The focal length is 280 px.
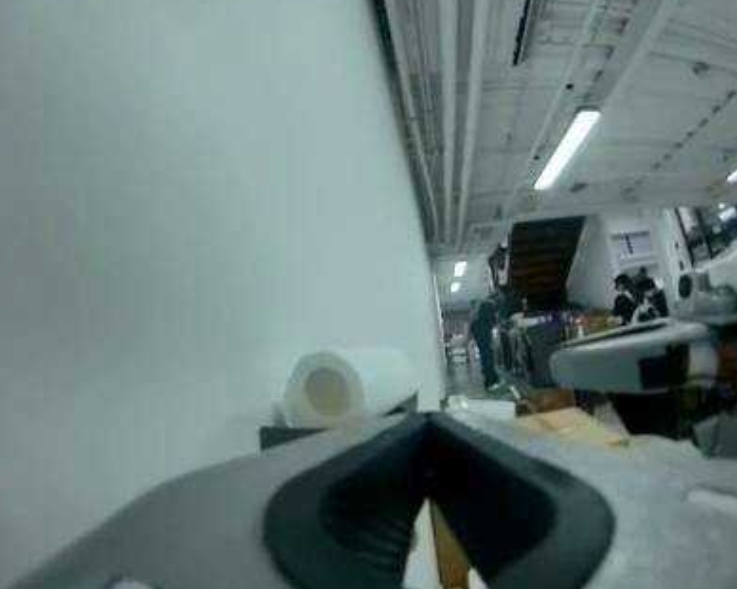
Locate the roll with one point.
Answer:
[338,387]

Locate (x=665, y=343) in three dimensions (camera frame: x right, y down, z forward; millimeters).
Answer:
(145, 28, 97)

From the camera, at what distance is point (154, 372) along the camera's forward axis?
0.353ft

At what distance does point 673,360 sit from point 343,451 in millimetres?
156

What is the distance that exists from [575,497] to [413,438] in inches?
2.45

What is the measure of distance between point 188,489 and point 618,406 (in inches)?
8.29

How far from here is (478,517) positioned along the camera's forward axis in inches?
2.95

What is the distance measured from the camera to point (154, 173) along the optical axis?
108 millimetres

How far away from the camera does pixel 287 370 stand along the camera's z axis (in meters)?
0.22

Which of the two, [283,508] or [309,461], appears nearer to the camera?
[283,508]

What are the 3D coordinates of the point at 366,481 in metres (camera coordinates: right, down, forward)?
(-0.002, 0.053, 0.075)

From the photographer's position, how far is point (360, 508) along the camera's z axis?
0.234ft

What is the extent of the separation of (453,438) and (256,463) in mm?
63

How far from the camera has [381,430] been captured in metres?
0.10

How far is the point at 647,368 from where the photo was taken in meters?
0.10

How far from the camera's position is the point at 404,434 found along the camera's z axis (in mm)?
98

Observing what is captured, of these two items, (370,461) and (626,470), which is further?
(370,461)
